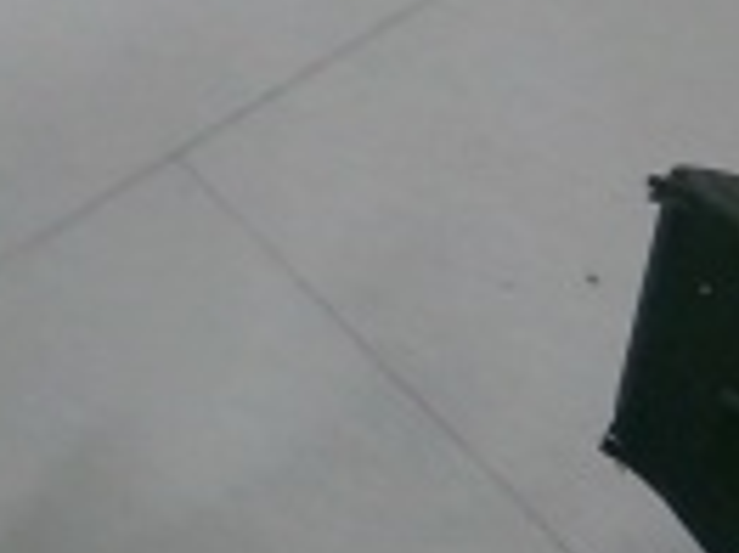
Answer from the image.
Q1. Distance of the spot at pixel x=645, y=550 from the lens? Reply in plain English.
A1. The depth of the spot at pixel x=645, y=550 is 141mm.

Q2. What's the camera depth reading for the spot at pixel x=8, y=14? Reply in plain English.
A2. The camera is separated from the spot at pixel x=8, y=14 by 171mm.

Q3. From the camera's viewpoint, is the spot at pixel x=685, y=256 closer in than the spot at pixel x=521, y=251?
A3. yes

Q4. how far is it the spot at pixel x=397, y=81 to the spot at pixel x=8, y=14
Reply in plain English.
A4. The 3D distance between the spot at pixel x=397, y=81 and the spot at pixel x=8, y=14 comes to 56mm.

